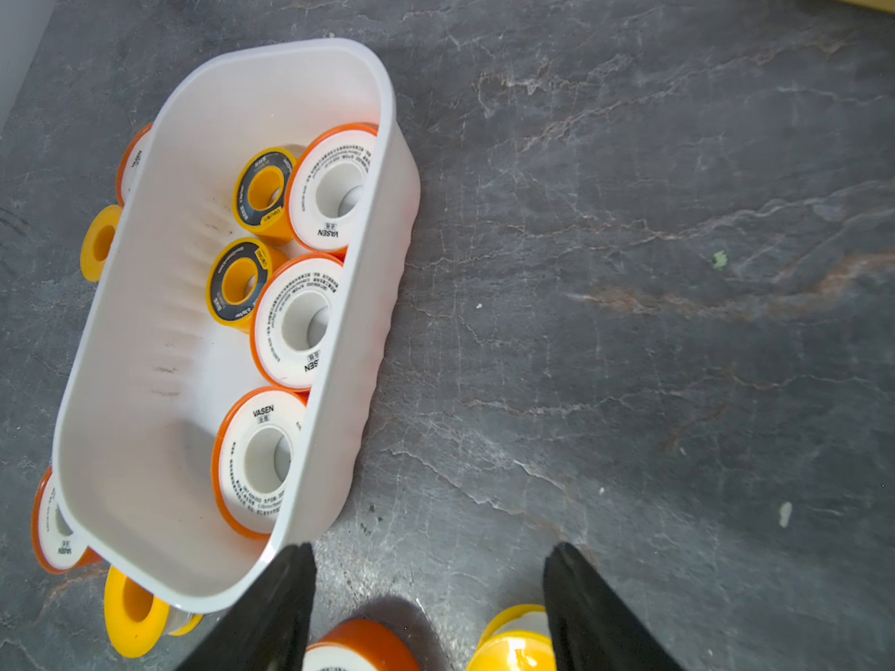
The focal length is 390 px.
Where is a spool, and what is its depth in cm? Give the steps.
Position in the image: (333, 166)
Endpoints: (317, 251), (337, 127)
Size in pixels = √((337 − 317)² + (251 − 127)²) = 126 px
Physical size ≈ 6.9 cm
Depth = focal length × physical size ÷ size in pixels = 390 × 6.9 ÷ 126 = 21.4 cm
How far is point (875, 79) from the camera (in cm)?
15.7
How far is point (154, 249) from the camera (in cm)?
22.8
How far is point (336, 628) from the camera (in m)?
0.19
